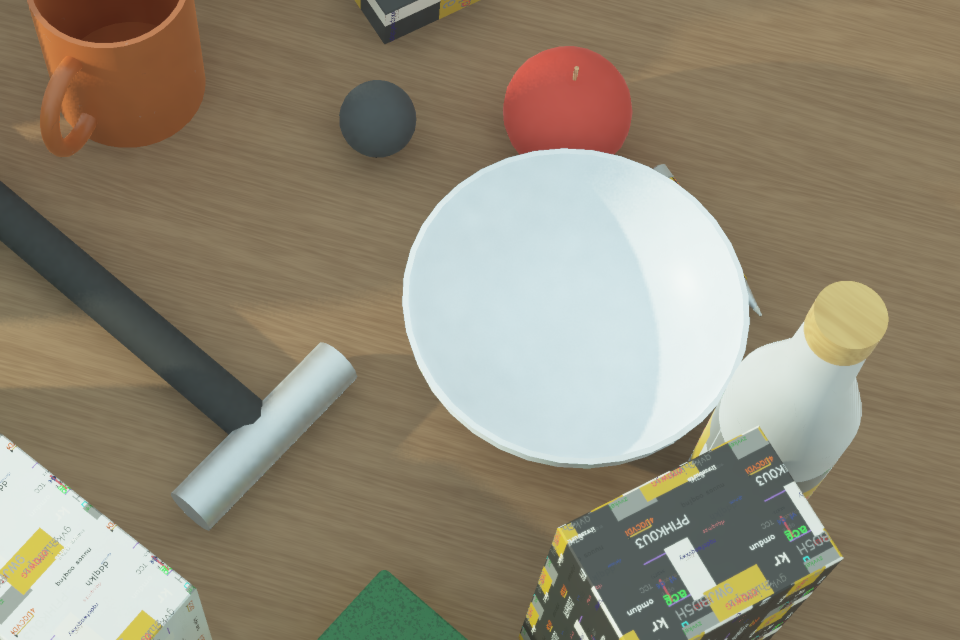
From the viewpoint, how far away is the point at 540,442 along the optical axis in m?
0.868

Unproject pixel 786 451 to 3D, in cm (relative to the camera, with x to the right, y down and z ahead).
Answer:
(13.4, 5.7, 73.7)

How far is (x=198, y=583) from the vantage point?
843 millimetres

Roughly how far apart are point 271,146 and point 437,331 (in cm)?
15.4

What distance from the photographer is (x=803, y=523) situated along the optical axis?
2.251ft

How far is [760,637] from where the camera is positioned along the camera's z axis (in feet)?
2.547

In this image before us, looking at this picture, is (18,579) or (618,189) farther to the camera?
(618,189)

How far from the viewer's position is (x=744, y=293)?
0.869 meters

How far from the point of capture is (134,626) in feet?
2.404

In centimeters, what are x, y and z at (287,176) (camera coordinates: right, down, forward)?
(-10.7, -8.0, 94.3)

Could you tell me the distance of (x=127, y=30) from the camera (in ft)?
3.185

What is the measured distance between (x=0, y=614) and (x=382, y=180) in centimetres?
33.4

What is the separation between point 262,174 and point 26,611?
1.000ft

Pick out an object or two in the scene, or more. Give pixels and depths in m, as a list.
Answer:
- bowl (575, 307): 0.916 m
- ball (377, 118): 0.916 m

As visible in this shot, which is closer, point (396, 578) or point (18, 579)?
point (18, 579)

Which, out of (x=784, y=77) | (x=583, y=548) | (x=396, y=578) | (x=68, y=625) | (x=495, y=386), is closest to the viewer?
(x=583, y=548)

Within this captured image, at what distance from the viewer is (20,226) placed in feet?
2.921

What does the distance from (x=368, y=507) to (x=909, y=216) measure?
351 mm
